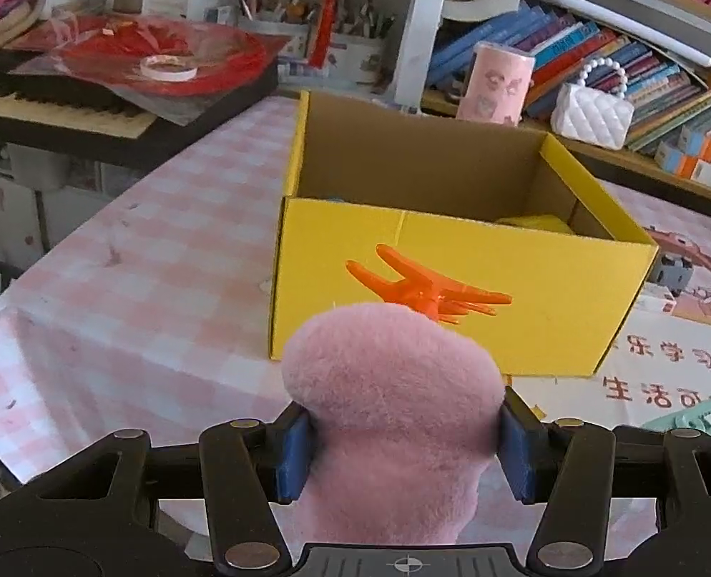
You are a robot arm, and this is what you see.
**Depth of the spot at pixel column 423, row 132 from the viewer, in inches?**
18.4 in

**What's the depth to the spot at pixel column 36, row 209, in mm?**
1104 mm

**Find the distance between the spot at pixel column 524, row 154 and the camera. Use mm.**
481 mm

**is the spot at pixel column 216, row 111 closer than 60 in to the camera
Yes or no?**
Yes

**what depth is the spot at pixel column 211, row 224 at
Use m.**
0.462 m

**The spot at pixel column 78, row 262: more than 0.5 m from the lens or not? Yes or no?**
No

